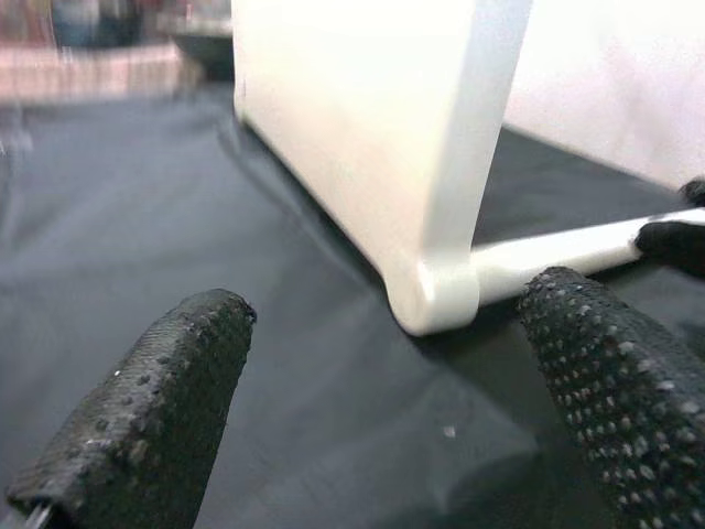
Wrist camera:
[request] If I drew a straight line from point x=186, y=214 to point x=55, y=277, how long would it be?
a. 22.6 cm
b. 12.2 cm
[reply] b
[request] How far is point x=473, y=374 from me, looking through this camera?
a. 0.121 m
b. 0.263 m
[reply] b
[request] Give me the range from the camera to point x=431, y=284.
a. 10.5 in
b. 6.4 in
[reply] a
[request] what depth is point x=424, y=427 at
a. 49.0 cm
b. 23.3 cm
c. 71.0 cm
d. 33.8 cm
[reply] b
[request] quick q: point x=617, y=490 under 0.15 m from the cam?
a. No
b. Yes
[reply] b
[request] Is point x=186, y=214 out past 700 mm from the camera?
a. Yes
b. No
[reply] b
